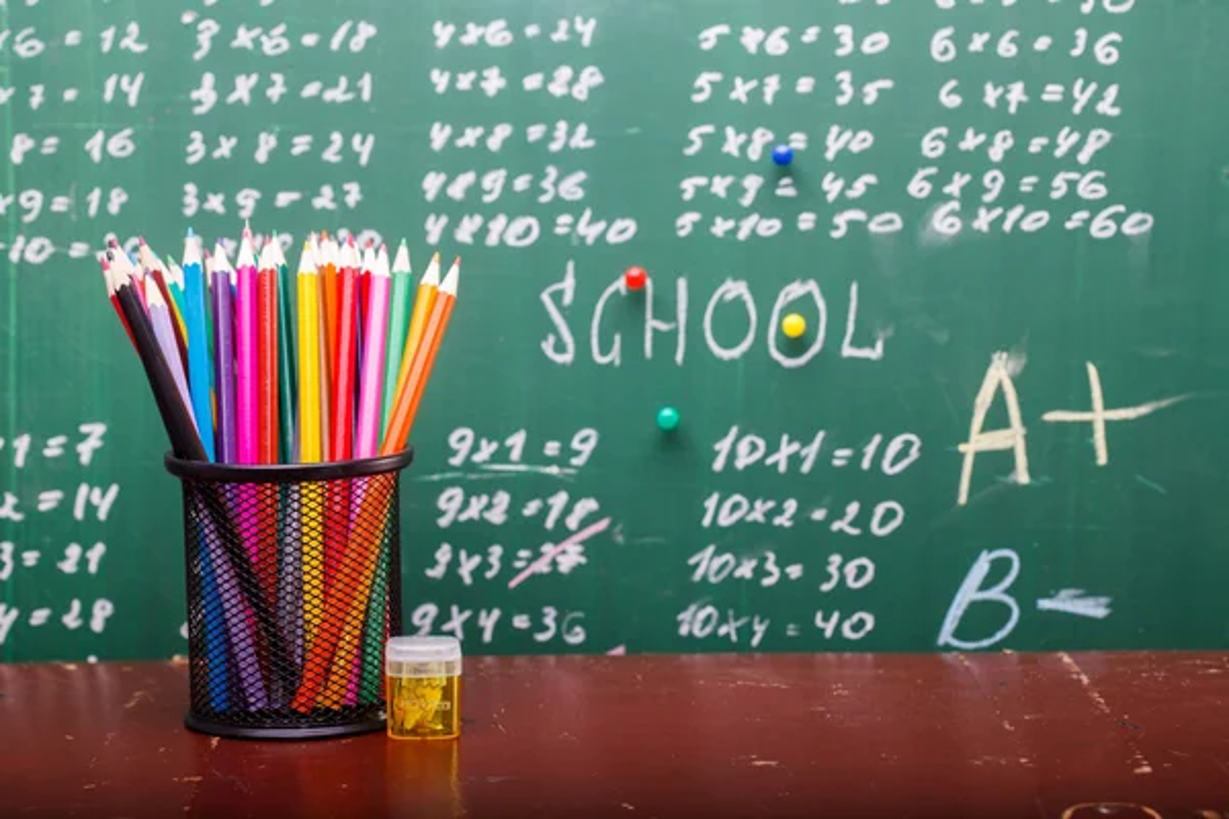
> How wide is the purple pencil at (x=246, y=353), so I know how far to open the claw (cm)?
0.7
> What's the depth to the bundle of colored pencils at (x=275, y=412) (cm)?
89.8
> What's the real length of the bundle of colored pencils at (x=275, y=412), longest dimension (cm)?
17.2
